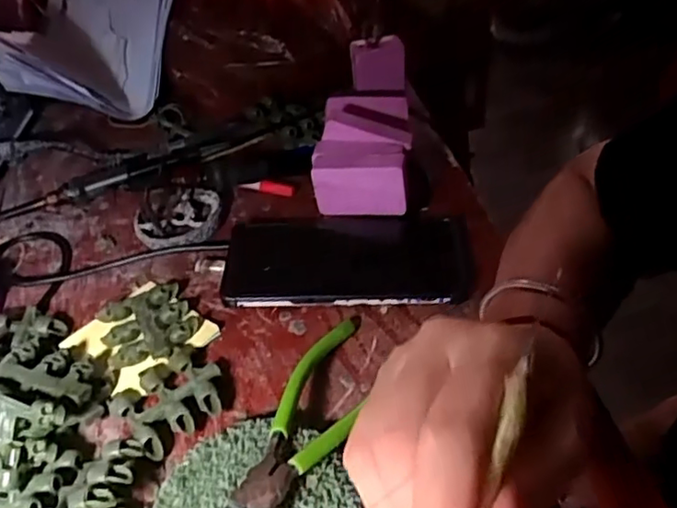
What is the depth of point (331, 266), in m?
0.428
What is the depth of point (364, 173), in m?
0.454
